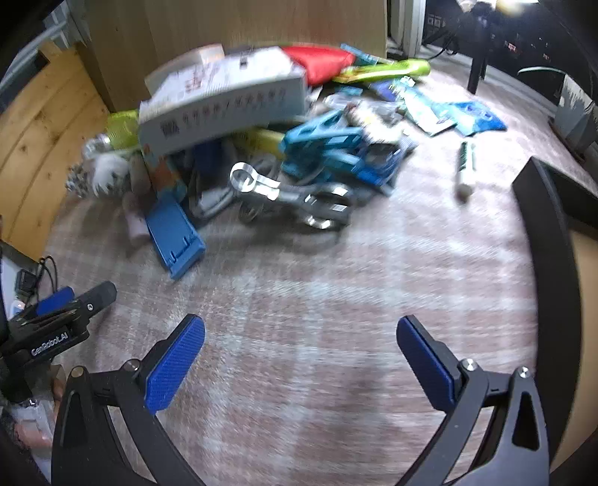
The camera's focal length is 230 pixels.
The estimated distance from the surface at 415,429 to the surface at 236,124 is 9 inches.
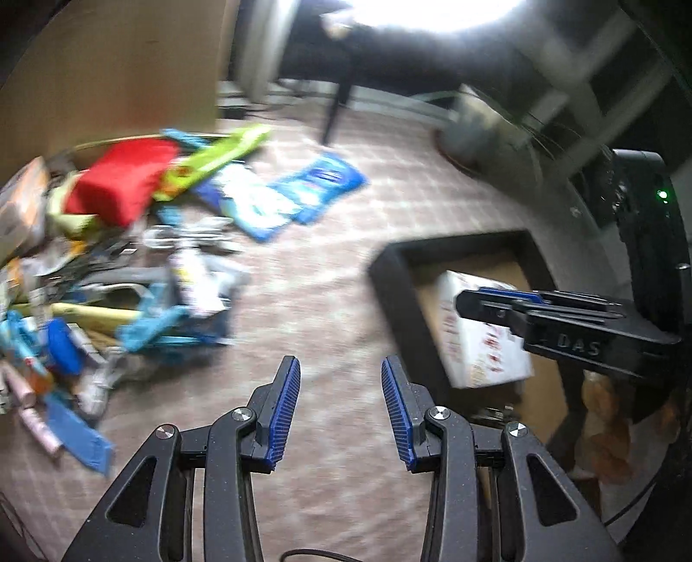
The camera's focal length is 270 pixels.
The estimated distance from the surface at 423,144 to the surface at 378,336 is 14 inches.
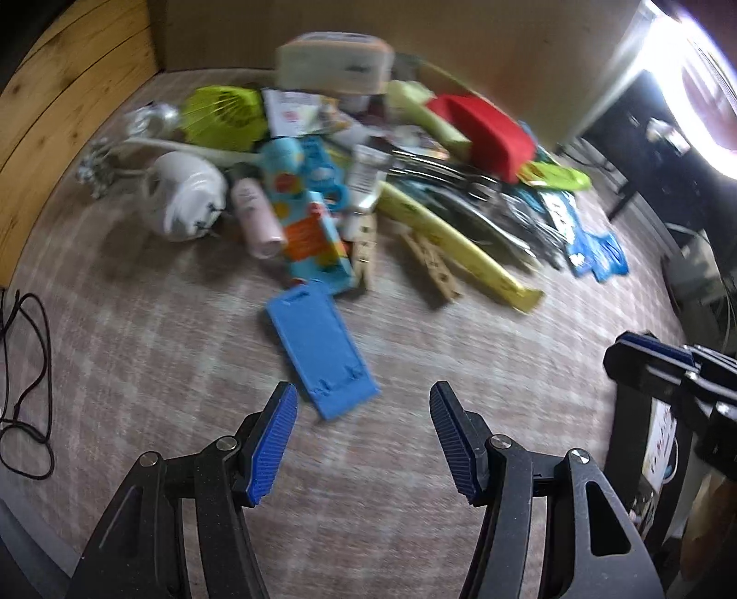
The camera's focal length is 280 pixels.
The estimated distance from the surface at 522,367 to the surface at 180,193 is 9 inches.
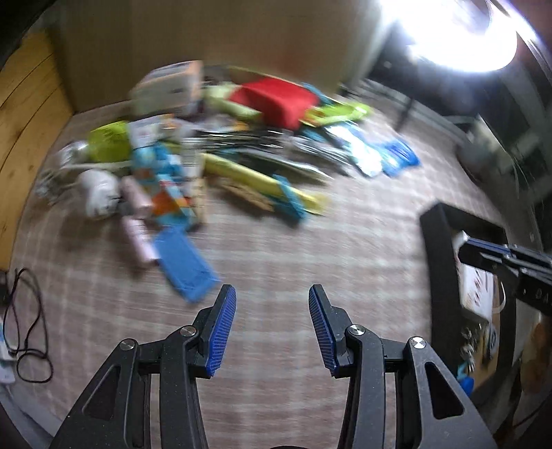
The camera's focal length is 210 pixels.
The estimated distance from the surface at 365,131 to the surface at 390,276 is 9 inches.
